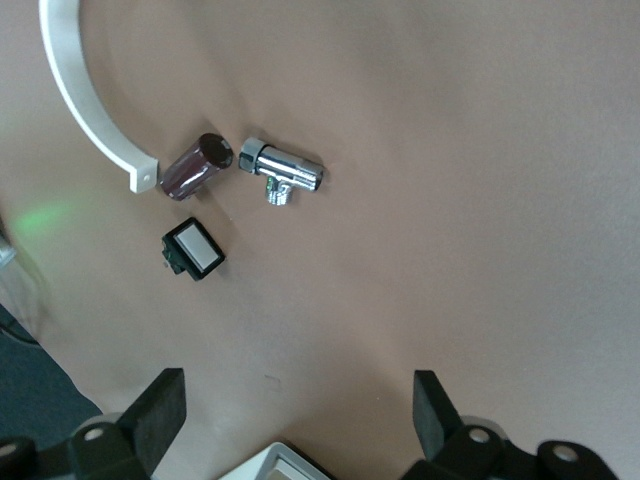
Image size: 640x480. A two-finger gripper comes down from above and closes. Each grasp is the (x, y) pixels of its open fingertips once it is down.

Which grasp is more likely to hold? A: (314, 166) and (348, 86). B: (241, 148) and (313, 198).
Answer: B

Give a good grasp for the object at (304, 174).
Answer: [[257, 117], [295, 211]]

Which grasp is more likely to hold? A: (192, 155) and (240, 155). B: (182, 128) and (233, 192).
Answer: B

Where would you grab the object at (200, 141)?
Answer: [[183, 138], [222, 190]]

